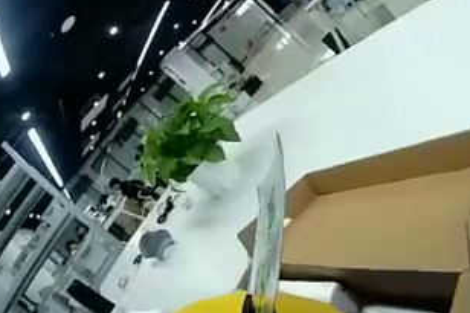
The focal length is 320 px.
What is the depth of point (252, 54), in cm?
590.3
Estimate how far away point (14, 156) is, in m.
2.053
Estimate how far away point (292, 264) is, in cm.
34.1
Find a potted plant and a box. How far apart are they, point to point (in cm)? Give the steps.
Potted plant: pixel (186, 138), depth ≈ 90.7 cm
Box: pixel (391, 225), depth ≈ 29.0 cm
Offset in the image plane ≈ 33.3 cm
Depth offset = 90.7 − 29.0 = 61.7 cm
Straight-line distance = √(offset in the image plane² + depth offset²) = √(33.3² + 61.7²) = 70.1 cm
